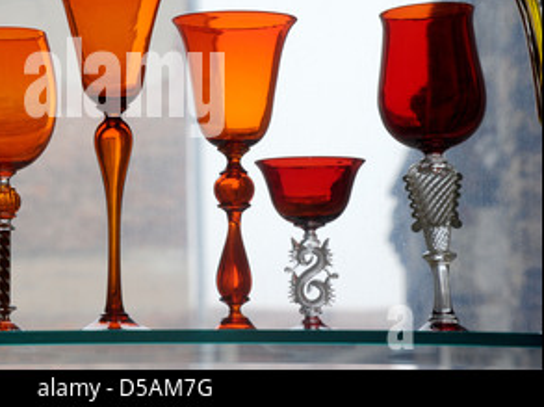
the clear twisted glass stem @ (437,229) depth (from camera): 1.31 m.
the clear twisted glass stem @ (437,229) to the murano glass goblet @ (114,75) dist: 0.24 m.
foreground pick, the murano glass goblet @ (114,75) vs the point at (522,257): The murano glass goblet @ (114,75).
